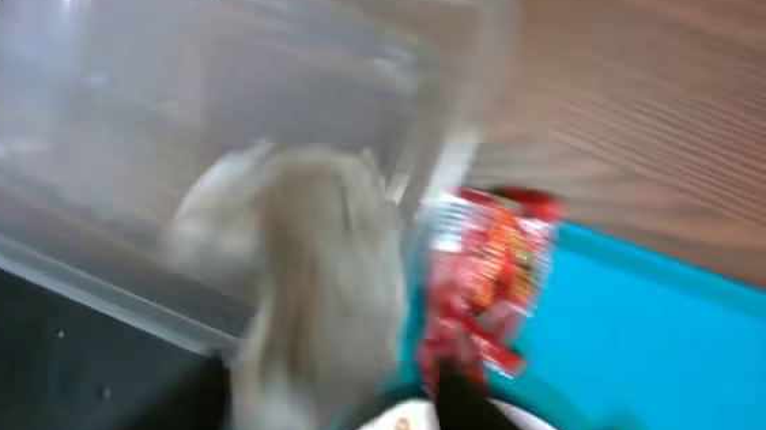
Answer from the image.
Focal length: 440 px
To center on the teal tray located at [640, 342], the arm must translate right.
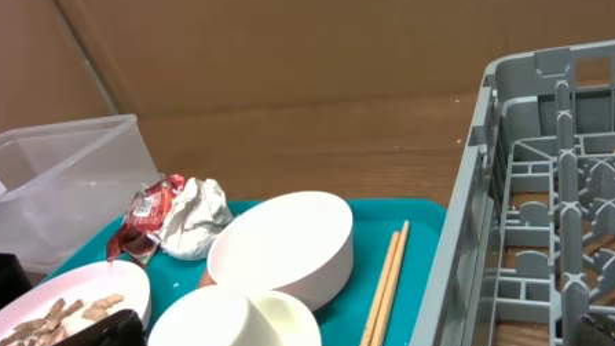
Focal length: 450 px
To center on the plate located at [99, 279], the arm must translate left.
